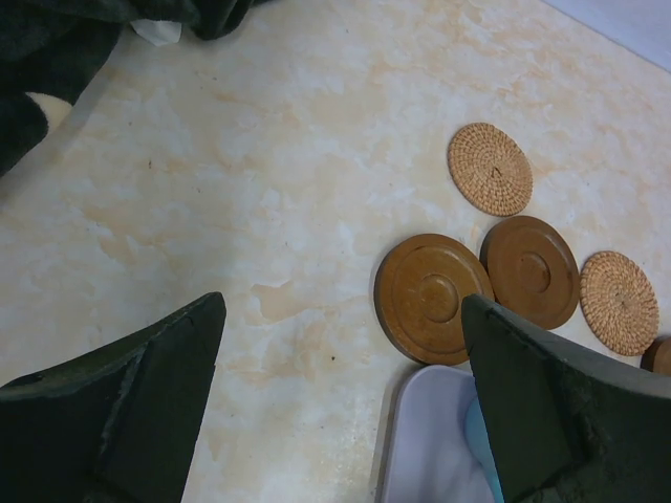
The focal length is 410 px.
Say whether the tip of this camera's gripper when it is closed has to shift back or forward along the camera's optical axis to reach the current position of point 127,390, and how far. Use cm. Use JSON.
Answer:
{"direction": "back", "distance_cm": 6.5}

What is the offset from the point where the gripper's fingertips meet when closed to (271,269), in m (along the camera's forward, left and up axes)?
(0.153, 0.052, 0.006)

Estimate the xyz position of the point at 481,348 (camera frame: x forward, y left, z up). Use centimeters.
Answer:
(12.8, -4.4, -3.0)

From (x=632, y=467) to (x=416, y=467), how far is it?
0.871 ft

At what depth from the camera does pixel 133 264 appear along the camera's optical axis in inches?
10.64

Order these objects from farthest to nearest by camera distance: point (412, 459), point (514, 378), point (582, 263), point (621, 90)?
point (621, 90)
point (582, 263)
point (412, 459)
point (514, 378)

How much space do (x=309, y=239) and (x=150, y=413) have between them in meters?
0.23

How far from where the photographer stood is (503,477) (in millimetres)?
111

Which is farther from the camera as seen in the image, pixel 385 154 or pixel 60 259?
pixel 385 154

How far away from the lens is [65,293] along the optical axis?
25.2 cm

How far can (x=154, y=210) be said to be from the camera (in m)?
0.28

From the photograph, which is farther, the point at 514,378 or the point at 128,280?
the point at 128,280

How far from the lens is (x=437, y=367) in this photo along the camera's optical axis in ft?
1.03

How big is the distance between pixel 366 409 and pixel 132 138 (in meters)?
0.26

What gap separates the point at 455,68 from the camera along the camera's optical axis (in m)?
0.43

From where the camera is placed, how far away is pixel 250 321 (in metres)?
0.29

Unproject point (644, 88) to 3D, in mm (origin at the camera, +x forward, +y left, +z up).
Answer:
(543, -407, 220)

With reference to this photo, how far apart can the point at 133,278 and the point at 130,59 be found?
6.69 inches

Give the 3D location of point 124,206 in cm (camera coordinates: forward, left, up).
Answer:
(27.8, 14.8, 3.1)

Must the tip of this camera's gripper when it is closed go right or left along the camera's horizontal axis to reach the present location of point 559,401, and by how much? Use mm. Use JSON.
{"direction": "right", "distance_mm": 43}

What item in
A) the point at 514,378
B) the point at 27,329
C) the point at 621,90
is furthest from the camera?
the point at 621,90

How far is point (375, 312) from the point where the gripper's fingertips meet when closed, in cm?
17.7

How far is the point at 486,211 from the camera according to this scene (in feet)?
1.26

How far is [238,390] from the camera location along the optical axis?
10.72 inches

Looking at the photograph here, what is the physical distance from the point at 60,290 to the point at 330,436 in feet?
0.66

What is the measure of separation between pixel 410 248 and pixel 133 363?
0.27m
